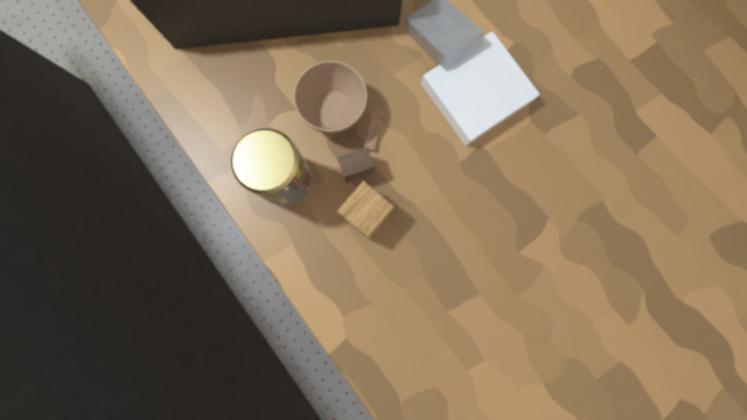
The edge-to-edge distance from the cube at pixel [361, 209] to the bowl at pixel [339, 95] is 7 cm.
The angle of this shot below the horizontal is 83 deg.
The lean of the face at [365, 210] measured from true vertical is 90 deg.
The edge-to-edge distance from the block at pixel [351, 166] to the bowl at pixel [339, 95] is 3 cm.
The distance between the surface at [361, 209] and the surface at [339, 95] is 18 cm.
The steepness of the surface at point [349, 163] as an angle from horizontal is 0 deg.
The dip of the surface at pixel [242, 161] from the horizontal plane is 0 deg.
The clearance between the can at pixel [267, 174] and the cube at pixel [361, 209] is 5 cm.
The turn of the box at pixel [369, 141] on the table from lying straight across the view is 79 deg.
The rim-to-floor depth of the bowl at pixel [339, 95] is 5 cm.
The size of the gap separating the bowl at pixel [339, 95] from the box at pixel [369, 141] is 2 cm.
